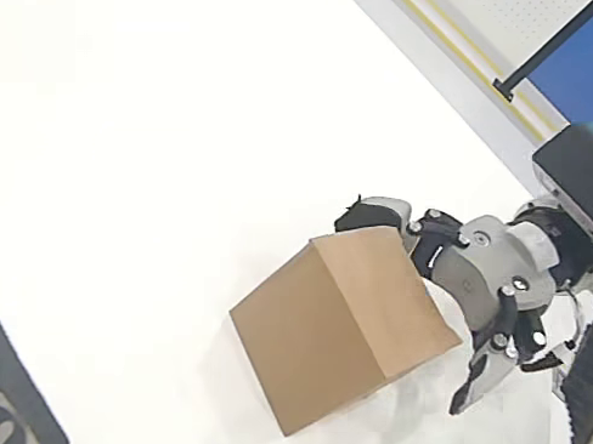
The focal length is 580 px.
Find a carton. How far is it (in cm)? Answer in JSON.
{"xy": [349, 334], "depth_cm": 28.6}
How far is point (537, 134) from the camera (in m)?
3.064
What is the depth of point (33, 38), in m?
0.355
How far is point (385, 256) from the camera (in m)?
0.319
